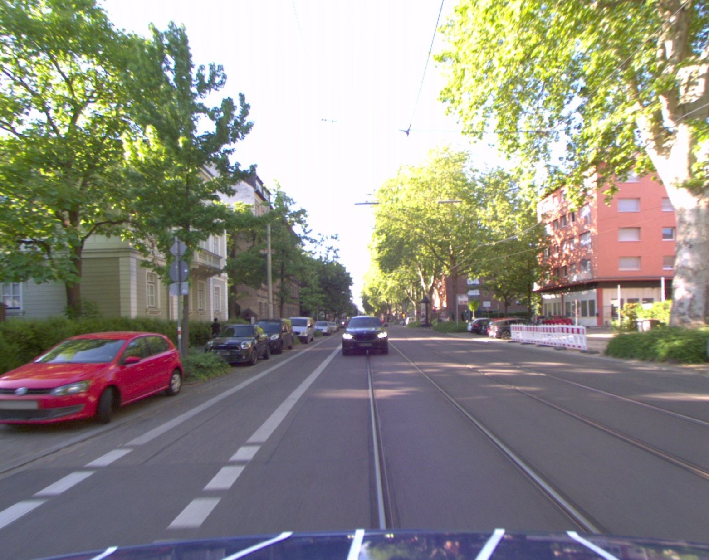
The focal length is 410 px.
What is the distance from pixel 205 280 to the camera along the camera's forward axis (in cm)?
2794

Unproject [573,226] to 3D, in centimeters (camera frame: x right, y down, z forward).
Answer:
(2333, -551, 4457)

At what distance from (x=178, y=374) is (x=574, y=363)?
13003 mm

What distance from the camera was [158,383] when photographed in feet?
27.1

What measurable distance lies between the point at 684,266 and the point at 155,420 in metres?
16.2

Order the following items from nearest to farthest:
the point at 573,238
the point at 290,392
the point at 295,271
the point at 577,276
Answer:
the point at 290,392 → the point at 295,271 → the point at 577,276 → the point at 573,238

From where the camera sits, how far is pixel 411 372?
41.5ft

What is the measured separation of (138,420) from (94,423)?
3.09ft

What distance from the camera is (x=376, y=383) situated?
412 inches

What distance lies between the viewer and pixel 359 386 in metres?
10.3

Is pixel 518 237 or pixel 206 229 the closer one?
pixel 206 229

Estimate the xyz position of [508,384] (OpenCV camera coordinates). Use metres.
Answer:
(3.82, 2.60, 9.95)

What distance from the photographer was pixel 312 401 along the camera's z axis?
27.4ft

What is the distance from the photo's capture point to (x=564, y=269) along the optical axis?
4673cm

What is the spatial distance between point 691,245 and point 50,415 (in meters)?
17.6

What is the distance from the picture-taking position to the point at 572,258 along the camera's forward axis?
4450 centimetres

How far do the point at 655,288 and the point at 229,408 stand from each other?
1775 inches

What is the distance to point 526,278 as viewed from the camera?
4520 centimetres

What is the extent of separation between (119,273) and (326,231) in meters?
39.3

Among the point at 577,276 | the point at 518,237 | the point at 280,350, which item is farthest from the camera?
the point at 577,276

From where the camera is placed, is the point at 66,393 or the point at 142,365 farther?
the point at 142,365

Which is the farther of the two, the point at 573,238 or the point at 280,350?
the point at 573,238

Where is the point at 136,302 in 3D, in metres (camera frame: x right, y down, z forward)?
(-10.37, 1.16, 19.79)
